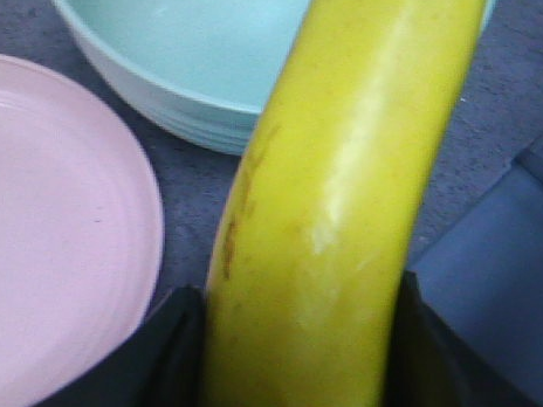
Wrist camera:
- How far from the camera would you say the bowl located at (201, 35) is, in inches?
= 12.9
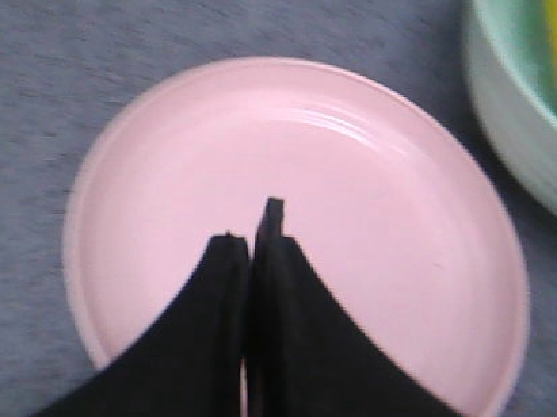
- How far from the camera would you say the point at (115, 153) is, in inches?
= 12.3
